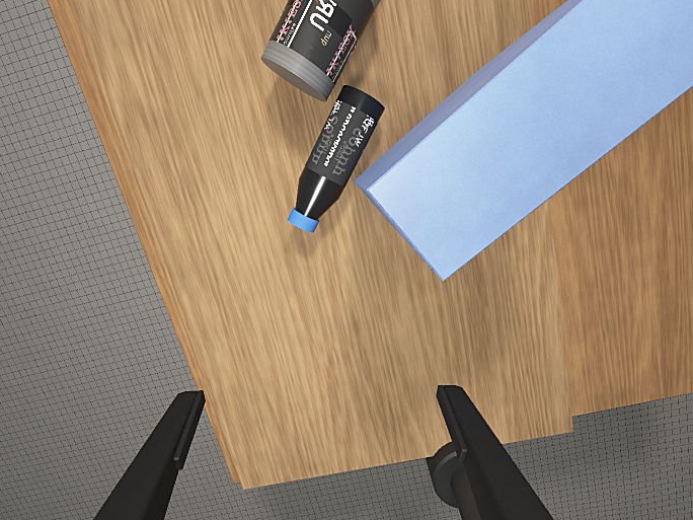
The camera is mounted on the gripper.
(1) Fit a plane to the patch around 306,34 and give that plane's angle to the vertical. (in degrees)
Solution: 90
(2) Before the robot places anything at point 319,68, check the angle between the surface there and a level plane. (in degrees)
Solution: 37
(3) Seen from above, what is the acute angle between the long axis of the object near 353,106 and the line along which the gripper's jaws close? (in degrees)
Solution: 63
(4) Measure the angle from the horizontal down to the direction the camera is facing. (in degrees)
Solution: 77
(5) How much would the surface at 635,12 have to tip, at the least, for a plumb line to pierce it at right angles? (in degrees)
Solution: 0
